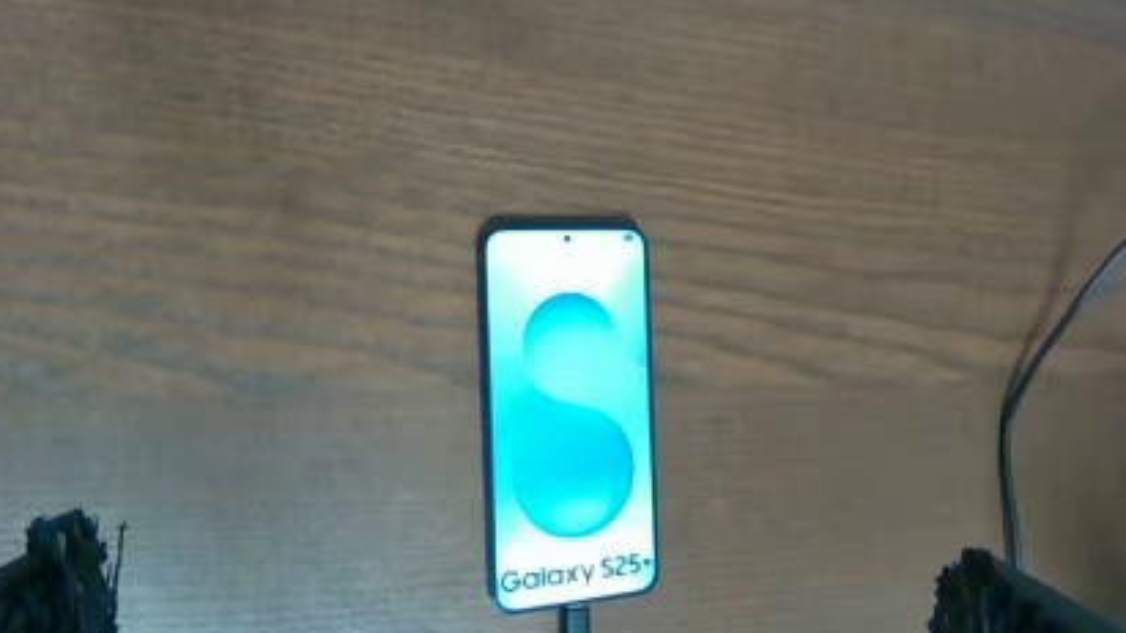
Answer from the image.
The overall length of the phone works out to 6.2 in.
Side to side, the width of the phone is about 3.0 in.
